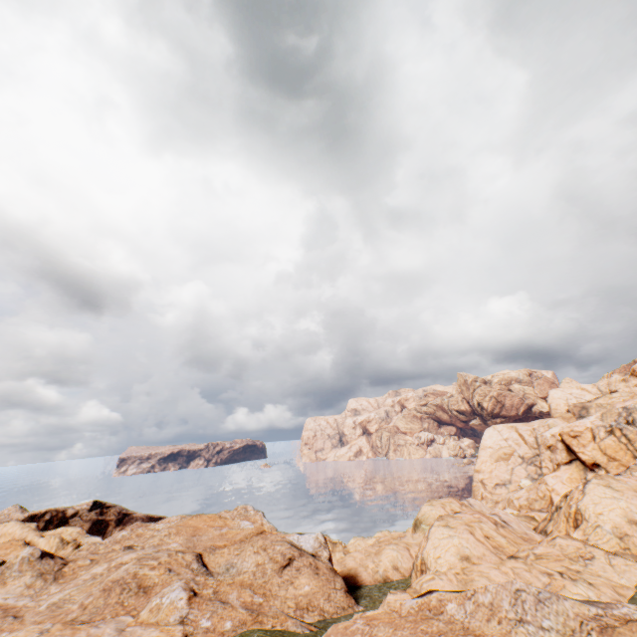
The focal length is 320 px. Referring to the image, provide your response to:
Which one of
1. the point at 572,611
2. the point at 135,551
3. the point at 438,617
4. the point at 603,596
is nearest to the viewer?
the point at 572,611

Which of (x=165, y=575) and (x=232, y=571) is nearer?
(x=165, y=575)

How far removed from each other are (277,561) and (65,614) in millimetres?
16638

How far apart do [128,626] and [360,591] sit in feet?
71.5

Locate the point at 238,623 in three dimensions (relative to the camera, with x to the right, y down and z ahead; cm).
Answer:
(-559, 2128, 2222)

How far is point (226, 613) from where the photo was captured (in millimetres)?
22891

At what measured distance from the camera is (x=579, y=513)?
29969 millimetres

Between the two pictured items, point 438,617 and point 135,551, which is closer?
point 438,617

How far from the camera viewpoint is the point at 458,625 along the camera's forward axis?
51.9ft

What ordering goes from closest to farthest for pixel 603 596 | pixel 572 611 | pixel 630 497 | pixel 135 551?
pixel 572 611 → pixel 603 596 → pixel 630 497 → pixel 135 551

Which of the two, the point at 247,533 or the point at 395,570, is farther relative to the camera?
the point at 247,533

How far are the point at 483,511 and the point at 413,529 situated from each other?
13309 millimetres

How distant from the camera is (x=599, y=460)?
61.2m

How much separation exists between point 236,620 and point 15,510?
74038 millimetres

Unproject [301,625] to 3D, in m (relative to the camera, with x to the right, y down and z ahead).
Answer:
(-1.22, 21.59, 22.39)

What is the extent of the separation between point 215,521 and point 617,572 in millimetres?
42967

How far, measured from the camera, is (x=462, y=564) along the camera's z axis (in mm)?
26234

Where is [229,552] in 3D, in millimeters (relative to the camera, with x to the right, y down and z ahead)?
(-8967, 23596, 32062)

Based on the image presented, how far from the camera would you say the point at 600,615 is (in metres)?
14.5

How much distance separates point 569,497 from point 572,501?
1.06 meters

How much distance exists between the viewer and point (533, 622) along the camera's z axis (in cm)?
1477

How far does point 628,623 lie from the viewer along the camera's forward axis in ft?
45.6

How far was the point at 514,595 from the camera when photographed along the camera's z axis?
1589 centimetres
